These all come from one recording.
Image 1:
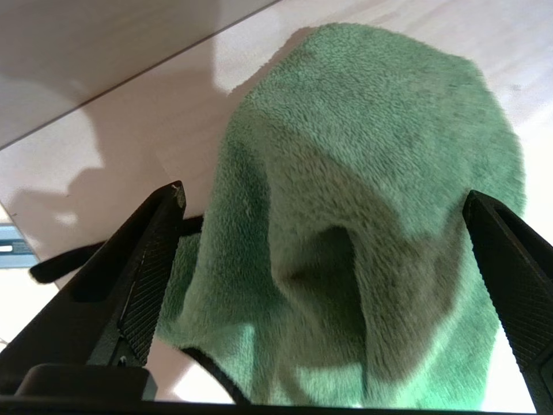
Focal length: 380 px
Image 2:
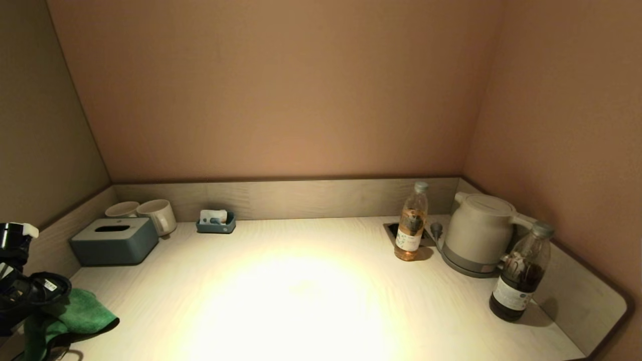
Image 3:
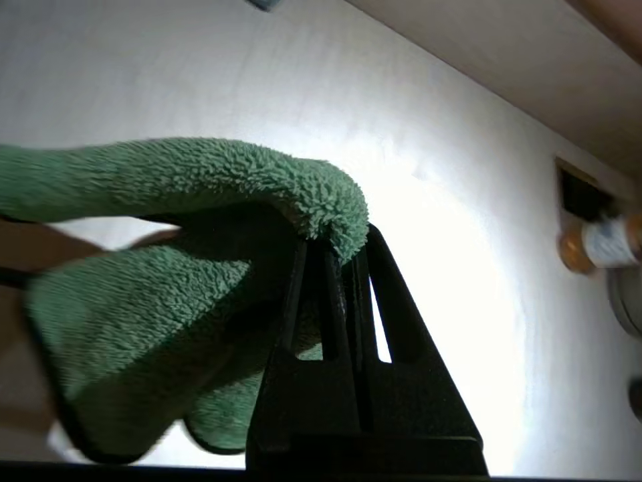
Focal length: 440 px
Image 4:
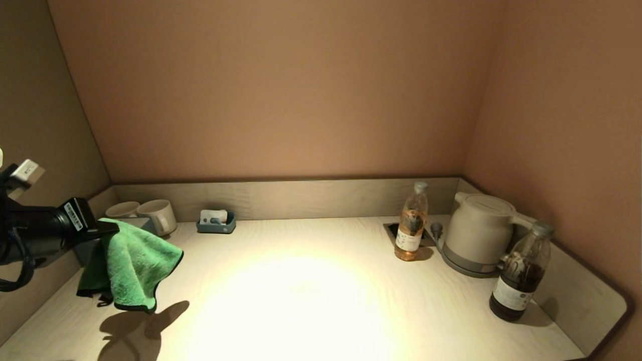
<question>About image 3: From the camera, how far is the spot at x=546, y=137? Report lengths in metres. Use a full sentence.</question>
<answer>The distance between the lens and the spot at x=546, y=137 is 0.738 metres.</answer>
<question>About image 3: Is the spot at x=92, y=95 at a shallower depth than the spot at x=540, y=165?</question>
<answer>yep</answer>
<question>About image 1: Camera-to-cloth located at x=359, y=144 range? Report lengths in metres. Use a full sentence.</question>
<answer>The cloth located at x=359, y=144 has a depth from the camera of 0.110 metres.</answer>
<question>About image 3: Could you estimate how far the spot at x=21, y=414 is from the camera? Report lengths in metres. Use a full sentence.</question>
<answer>The depth of the spot at x=21, y=414 is 0.271 metres.</answer>
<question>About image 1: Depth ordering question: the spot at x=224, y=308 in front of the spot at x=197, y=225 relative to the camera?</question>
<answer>yep</answer>
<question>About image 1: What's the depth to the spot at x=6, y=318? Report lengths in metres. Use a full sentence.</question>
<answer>From the lens, the spot at x=6, y=318 is about 0.898 metres away.</answer>
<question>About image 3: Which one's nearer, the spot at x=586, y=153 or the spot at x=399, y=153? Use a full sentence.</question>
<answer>Of the spot at x=586, y=153 and the spot at x=399, y=153, the shallower in depth is the spot at x=399, y=153.</answer>
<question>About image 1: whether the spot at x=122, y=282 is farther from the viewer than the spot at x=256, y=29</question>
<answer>nope</answer>
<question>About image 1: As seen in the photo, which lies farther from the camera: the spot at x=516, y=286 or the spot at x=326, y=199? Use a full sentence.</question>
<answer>Checking the spot at x=516, y=286 against the spot at x=326, y=199, the farther from the camera turns out to be the spot at x=326, y=199.</answer>
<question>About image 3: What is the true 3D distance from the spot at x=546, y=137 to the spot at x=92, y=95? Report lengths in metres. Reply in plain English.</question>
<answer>Straight-line distance, the spot at x=546, y=137 to the spot at x=92, y=95: 0.687 metres.</answer>
